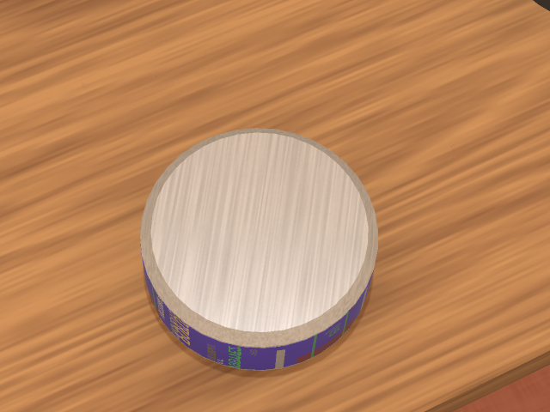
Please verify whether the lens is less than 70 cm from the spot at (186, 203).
Yes.
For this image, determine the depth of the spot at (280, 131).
49.5 cm.
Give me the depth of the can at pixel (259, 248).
47.2 cm.
